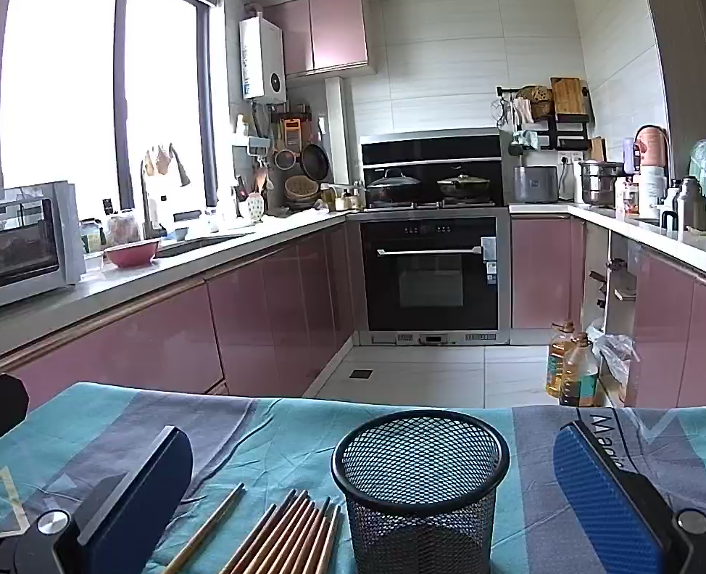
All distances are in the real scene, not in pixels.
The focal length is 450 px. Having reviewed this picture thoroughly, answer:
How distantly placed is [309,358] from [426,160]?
1.446 metres

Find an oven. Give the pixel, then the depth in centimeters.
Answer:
[433, 276], 246.9 centimeters

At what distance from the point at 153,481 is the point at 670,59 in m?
2.013

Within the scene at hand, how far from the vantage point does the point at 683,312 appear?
0.842 meters

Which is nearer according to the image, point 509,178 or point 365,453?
point 365,453

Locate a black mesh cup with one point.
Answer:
(422, 512)

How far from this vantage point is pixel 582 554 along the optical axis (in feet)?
0.715

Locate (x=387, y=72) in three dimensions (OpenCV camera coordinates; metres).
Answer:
(0.221, -1.456, 2.769)

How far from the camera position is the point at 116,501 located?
0.073m

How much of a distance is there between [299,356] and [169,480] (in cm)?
182.8

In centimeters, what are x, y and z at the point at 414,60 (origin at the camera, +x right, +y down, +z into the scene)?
(39.6, -152.1, 270.0)

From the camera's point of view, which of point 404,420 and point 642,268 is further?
point 642,268

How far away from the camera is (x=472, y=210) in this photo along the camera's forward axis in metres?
2.305

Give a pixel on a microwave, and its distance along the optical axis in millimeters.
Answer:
(12, 247), 759 millimeters

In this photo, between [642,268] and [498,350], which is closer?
[642,268]

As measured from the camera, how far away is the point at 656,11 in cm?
123.6

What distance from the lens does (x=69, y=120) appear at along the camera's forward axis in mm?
1404

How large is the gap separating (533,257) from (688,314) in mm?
1503

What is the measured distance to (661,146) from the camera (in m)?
1.386

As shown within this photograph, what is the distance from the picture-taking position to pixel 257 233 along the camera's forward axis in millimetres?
1683
